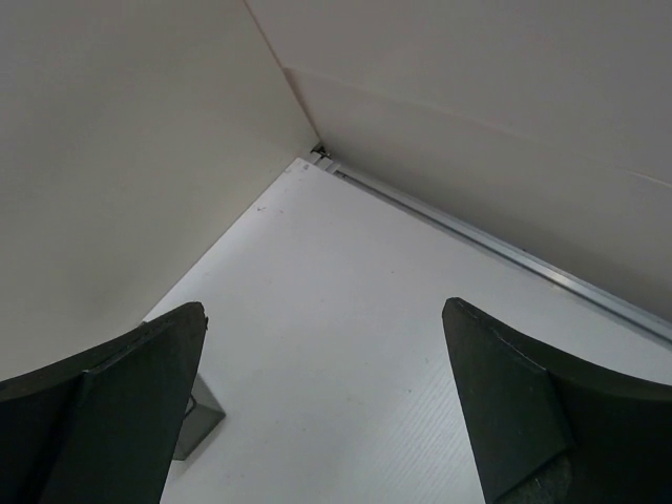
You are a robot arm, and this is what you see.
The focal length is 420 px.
I need to know which of pixel (300, 101) and pixel (501, 123) is farther from the camera. -> pixel (300, 101)
Calculate the distance from pixel (501, 123) to pixel (185, 332). A rough figure will do. Say it as you would aloud. -> fourteen inches
Straight-line distance, pixel (271, 198) to pixel (3, 412)? A rough figure will do. Say it as you would aloud. -> twenty-four inches
Find the distance between pixel (263, 471) and the camera. A rough figure will do. Say it as you would aloud. -> eighteen inches
Along the viewing direction, how far away is pixel (271, 198)? A rough figure will do. Say it as you would aloud. -> twenty-six inches
How much distance separates the camera from pixel (185, 332)? A rough figure will do. Say it as you would aloud. -> five inches
Looking at this photo, what's the depth of pixel (288, 316)? A rough figure will do. Say it as you would aloud. -> twenty-one inches
